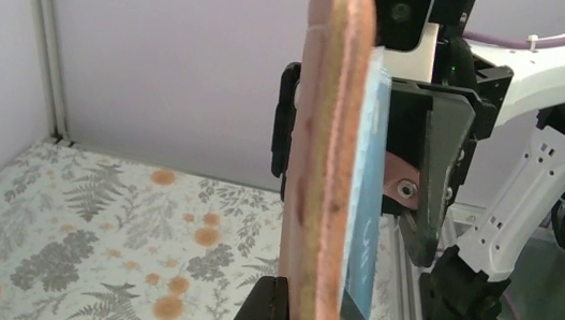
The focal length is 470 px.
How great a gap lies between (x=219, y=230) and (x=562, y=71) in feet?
1.855

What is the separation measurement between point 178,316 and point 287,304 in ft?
2.020

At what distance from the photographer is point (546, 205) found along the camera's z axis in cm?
52.7

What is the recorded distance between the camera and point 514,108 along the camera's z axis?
372 millimetres

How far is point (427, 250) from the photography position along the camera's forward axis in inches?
6.49

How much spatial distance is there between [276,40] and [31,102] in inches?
18.87

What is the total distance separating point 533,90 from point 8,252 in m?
0.716

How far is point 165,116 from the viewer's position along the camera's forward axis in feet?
3.048

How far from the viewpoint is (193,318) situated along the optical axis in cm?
64.9

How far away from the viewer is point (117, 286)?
0.674m

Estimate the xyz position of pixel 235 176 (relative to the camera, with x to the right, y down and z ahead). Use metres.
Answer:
(-0.099, 0.034, 0.982)

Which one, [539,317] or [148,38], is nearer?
[539,317]

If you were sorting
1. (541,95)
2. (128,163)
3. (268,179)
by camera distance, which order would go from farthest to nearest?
(268,179) > (128,163) > (541,95)

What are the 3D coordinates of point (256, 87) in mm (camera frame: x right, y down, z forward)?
(-48, -136, 864)

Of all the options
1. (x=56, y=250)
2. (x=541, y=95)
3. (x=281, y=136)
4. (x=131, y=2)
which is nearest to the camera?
(x=281, y=136)

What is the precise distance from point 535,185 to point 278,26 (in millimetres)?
478

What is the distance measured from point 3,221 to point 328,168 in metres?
0.807

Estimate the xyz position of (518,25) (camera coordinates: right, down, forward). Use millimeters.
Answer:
(376, -214, 717)

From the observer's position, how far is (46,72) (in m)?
0.893

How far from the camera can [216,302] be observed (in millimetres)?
675

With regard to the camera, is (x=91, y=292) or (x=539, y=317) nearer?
(x=91, y=292)

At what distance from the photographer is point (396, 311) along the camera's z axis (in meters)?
0.704
